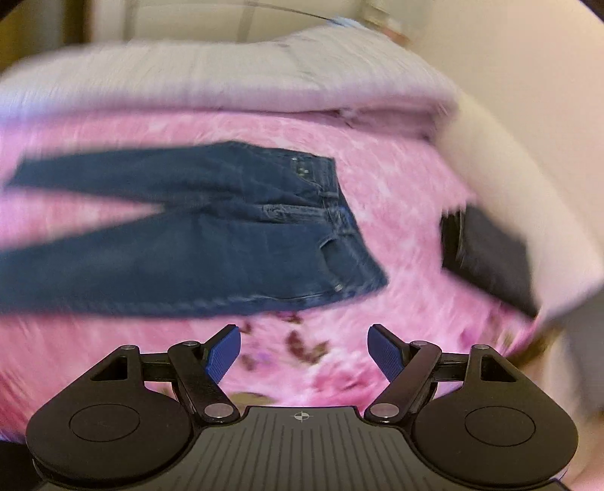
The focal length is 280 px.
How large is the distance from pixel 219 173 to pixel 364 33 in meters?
1.011

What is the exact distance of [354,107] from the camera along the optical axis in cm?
80.8

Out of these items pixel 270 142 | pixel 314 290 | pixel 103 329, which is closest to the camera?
pixel 103 329

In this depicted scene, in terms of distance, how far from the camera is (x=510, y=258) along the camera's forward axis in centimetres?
57.4

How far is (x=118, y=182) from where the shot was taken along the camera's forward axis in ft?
1.651

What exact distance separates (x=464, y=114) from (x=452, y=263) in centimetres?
69.7

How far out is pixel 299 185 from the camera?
603 millimetres

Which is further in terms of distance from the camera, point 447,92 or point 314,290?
point 447,92

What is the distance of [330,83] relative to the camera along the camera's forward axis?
738 mm

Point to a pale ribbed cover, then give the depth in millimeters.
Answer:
(226, 76), 669 millimeters

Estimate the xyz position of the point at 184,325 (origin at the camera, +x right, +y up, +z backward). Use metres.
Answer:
(-0.168, -0.084, -0.392)

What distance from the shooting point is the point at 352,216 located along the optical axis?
0.602 m

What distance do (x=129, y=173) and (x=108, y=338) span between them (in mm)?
373

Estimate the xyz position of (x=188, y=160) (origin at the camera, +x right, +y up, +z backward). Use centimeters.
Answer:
(-24.9, 24.7, -58.0)

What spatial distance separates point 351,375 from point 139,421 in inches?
16.38

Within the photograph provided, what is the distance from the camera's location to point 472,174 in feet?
2.769

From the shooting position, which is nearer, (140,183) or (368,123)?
(140,183)

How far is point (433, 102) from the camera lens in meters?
0.819
